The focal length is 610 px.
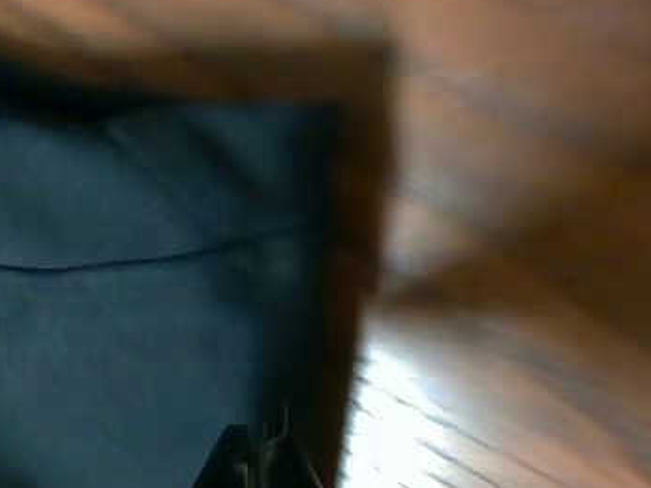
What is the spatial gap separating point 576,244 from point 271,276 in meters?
0.056

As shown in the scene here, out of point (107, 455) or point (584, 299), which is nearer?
point (584, 299)

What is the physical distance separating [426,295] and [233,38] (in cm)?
6.2

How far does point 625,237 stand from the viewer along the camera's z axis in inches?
4.11

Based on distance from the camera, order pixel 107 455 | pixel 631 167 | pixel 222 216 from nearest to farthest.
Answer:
pixel 631 167, pixel 222 216, pixel 107 455

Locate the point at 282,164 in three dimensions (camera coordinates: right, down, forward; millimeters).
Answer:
(-9, -15, 118)

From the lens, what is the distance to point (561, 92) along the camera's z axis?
10.3 centimetres

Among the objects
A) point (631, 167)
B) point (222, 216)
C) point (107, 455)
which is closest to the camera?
point (631, 167)

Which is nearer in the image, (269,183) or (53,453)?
(269,183)

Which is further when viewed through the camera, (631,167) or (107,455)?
(107,455)

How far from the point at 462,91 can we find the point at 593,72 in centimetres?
2.0

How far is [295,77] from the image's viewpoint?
11.5 cm

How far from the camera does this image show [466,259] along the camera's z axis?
0.113 metres

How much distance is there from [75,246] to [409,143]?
0.253ft

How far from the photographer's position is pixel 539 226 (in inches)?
4.25

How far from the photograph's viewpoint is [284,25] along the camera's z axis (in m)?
0.114

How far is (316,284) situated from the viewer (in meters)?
0.122

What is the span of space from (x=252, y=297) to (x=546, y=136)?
0.062 m

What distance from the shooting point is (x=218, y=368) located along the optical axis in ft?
0.429

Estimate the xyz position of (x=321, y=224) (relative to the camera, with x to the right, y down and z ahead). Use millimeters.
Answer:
(-1, -4, 119)

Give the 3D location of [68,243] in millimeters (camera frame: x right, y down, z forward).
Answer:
(-59, 0, 134)

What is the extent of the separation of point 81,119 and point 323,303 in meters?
0.066

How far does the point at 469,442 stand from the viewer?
0.392 ft
